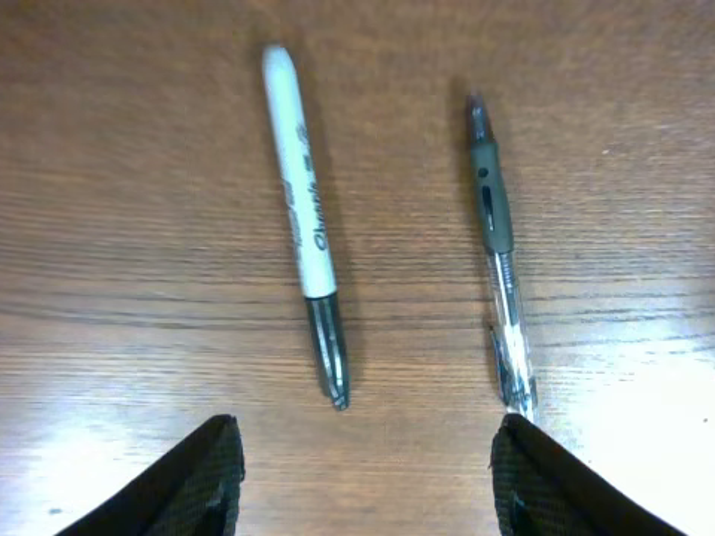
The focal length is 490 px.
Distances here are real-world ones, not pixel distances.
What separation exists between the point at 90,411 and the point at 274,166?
0.13m

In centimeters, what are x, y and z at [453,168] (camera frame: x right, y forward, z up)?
(3.6, 17.7, 3.7)

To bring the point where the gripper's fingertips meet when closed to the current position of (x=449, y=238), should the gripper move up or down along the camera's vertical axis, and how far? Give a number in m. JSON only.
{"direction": "up", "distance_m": 0.045}

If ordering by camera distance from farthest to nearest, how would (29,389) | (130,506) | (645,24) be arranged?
(29,389) → (645,24) → (130,506)

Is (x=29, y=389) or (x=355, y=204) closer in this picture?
(x=355, y=204)

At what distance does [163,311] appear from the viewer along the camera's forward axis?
0.20m

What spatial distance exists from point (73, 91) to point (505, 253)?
6.47 inches

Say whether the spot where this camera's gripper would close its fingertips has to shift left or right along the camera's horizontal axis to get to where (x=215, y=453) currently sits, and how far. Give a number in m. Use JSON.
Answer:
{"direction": "left", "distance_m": 0.026}

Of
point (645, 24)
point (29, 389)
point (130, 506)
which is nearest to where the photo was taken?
point (130, 506)

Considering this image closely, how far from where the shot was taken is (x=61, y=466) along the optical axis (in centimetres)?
21.8

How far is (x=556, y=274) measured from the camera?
0.617ft

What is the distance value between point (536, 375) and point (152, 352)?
16.0cm

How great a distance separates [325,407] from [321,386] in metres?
0.01

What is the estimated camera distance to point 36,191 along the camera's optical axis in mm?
183

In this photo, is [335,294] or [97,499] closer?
[335,294]

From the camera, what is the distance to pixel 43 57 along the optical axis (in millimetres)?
169

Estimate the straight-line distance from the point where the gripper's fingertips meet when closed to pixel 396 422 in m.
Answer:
0.12

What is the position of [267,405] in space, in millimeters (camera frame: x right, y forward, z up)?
(-38, 207, -59)

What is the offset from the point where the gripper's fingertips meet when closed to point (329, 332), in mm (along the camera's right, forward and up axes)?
(-13, 91, 9)

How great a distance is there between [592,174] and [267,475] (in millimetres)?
186

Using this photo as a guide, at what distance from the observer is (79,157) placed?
0.587ft

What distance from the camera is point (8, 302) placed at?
19.6cm

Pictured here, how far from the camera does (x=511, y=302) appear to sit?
0.604ft

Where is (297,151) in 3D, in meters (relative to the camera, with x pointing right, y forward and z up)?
(-0.021, 0.168, 0.040)

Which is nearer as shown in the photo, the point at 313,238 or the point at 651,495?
the point at 313,238

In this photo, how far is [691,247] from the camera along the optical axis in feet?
0.60

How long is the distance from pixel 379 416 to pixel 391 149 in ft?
0.37
